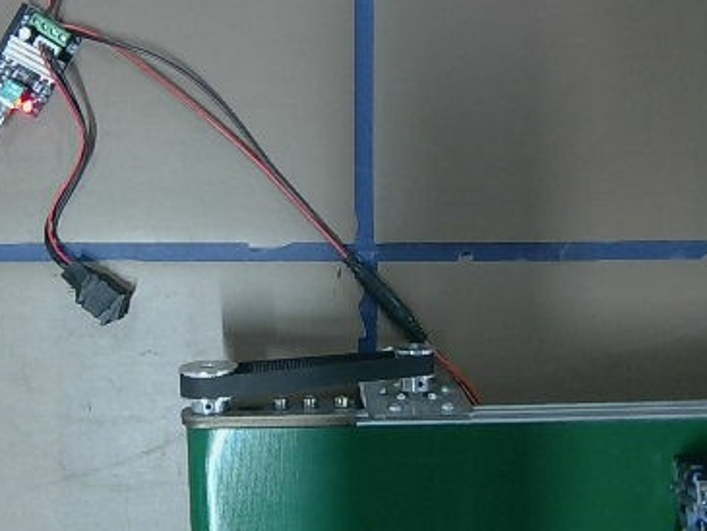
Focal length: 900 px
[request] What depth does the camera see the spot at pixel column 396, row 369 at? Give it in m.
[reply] ~0.444 meters
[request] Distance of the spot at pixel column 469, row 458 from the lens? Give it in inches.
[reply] ~16.6 inches
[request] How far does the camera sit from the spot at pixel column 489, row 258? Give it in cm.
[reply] ~48.4 centimeters
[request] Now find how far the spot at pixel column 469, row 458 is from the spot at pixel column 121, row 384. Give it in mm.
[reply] ~193 millimeters
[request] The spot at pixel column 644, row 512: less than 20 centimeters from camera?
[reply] nope
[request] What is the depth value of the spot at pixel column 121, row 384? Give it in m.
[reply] ~0.486 meters
